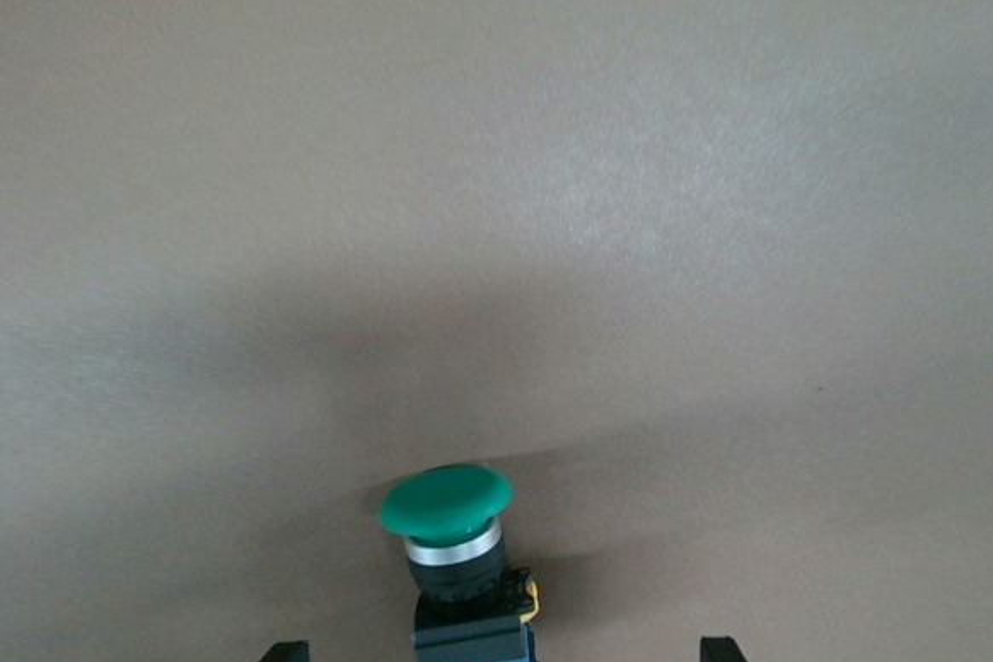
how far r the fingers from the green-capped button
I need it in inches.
Roughly 1.8 inches.
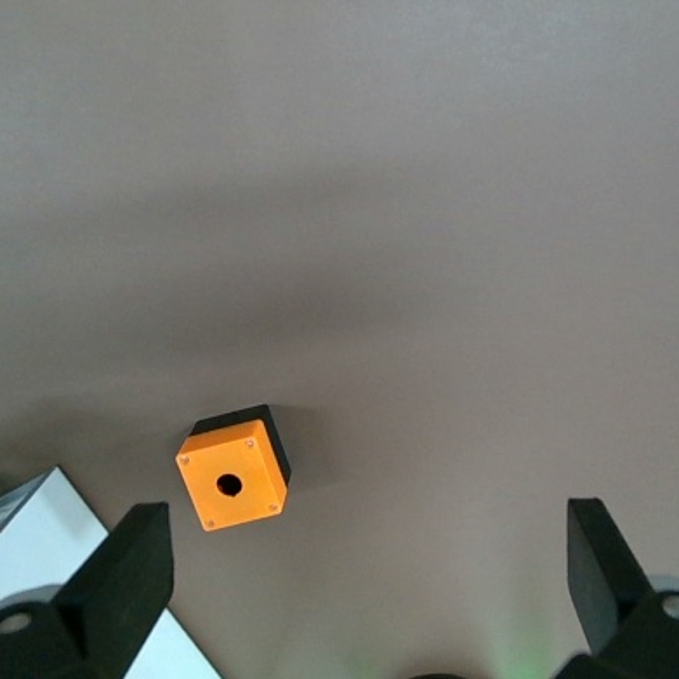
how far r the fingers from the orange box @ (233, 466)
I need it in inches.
Roughly 17.6 inches.
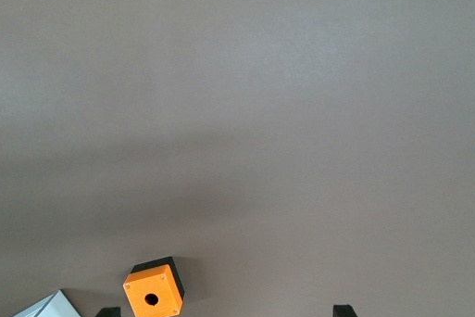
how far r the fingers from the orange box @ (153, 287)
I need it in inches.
Roughly 17.7 inches.
